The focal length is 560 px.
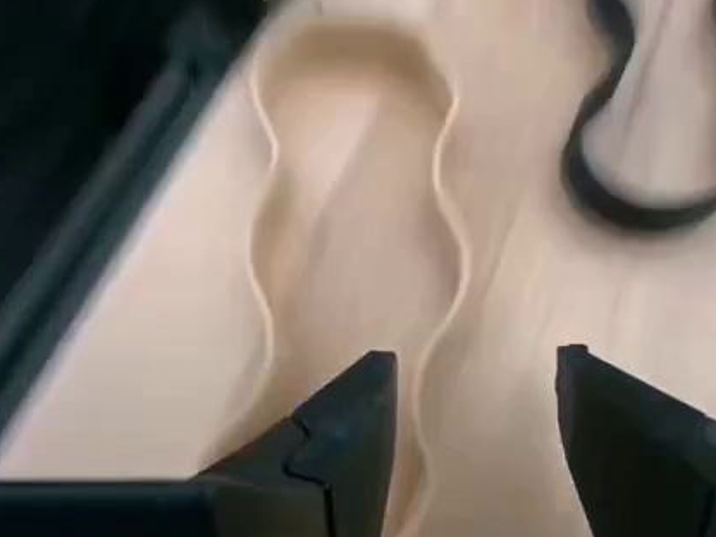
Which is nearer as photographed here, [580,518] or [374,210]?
[580,518]

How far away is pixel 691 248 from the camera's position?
134 millimetres

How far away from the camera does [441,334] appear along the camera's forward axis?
0.133 m

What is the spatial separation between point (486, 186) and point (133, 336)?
9.8cm

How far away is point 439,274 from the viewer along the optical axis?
0.140 metres

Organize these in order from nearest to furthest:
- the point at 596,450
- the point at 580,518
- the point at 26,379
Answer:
the point at 596,450, the point at 580,518, the point at 26,379

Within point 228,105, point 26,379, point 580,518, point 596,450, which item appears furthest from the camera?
point 228,105

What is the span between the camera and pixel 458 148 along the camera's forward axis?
15.3cm

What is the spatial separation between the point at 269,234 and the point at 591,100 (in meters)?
0.097

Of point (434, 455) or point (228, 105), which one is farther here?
point (228, 105)

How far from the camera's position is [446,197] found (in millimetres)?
147

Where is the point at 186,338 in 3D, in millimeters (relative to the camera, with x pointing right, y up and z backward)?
(-42, -17, -143)

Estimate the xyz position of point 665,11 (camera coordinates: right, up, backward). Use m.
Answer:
(0.095, 0.080, -0.163)

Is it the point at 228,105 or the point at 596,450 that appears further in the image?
the point at 228,105

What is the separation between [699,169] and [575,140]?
0.034 meters

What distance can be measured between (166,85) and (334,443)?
0.143 metres

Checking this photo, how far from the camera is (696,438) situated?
6.2 centimetres

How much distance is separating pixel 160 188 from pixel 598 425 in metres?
0.129

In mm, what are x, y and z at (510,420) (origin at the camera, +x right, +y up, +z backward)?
(35, -35, -125)

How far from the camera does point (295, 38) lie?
0.170 m

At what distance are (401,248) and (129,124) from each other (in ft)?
0.300

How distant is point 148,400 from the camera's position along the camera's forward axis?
5.45 inches

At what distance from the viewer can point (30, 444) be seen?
13.8 cm
